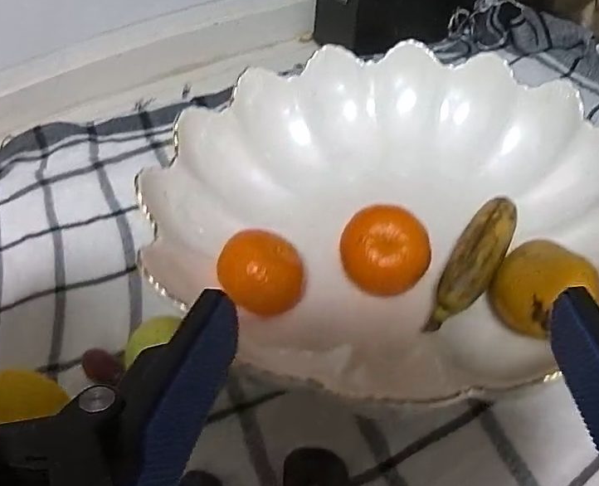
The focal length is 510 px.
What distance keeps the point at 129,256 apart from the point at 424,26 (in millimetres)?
367

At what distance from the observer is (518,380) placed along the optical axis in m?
0.171

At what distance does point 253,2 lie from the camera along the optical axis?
51.0 centimetres

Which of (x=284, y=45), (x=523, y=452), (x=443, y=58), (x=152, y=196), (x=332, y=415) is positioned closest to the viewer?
(x=523, y=452)

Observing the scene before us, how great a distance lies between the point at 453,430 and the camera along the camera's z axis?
224 mm

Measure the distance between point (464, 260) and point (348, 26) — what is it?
0.310m

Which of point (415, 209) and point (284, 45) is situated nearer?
point (415, 209)

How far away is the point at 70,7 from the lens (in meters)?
0.437

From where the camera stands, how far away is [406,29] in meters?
0.476

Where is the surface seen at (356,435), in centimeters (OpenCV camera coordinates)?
(2.4, 9.2, 23.1)

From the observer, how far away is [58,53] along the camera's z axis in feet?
1.511

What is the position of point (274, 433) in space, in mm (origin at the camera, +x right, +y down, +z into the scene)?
(-15, 92, 237)

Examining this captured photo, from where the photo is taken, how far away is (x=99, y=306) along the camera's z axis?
305mm

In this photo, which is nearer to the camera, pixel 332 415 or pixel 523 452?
pixel 523 452

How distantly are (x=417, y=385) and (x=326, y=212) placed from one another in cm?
13.9

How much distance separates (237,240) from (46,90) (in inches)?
13.31

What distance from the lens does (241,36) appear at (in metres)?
0.520

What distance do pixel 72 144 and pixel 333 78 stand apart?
243mm

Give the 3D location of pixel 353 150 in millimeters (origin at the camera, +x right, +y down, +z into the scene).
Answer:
(38, -66, 362)

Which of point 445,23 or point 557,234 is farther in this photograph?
point 445,23

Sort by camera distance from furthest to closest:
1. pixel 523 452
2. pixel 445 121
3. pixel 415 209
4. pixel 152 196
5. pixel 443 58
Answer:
pixel 443 58
pixel 445 121
pixel 415 209
pixel 152 196
pixel 523 452

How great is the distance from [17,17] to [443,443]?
0.505 meters

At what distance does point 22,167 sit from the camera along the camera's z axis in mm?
413
